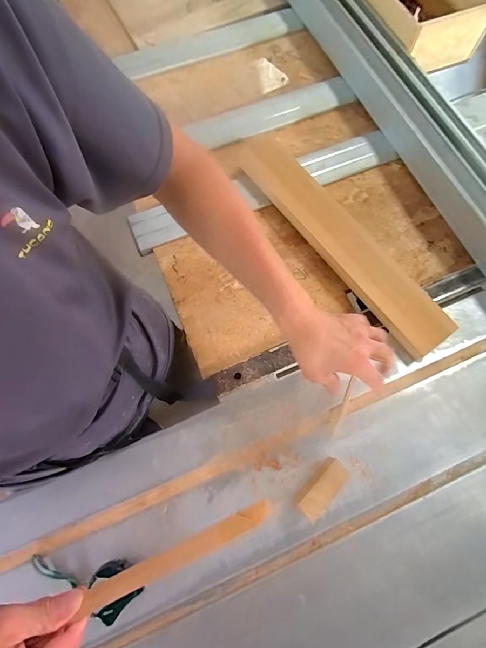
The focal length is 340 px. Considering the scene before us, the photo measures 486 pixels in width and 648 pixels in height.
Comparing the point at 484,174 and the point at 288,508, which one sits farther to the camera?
the point at 484,174

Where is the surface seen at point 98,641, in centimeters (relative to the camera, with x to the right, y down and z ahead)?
(-18.6, 40.6, 44.1)

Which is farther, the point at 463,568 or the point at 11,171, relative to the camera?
the point at 463,568

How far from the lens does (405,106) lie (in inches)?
24.92

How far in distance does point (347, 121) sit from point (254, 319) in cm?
49.3

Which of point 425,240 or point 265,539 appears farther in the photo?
point 425,240

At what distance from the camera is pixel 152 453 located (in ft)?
1.70

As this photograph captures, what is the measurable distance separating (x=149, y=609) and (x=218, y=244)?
19.12 inches

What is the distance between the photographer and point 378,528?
489 mm

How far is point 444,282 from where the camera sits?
0.61 meters

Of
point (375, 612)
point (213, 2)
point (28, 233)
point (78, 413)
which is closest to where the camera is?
point (28, 233)

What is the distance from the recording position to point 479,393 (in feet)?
1.78

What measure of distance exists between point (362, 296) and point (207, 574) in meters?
0.47

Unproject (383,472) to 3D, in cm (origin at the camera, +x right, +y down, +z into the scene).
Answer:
(20.4, 21.6, 50.2)

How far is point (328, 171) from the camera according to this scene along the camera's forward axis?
68.0cm

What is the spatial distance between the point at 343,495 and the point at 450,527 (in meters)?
0.15

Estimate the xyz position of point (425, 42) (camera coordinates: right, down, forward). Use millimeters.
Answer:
(368, -566, 692)

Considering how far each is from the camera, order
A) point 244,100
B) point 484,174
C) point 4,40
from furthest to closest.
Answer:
1. point 244,100
2. point 484,174
3. point 4,40

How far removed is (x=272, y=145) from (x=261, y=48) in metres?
0.31

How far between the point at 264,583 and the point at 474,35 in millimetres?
1077

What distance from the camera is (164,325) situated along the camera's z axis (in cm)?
57.0

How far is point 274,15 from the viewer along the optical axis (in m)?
0.85

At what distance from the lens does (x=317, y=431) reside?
52.3 cm
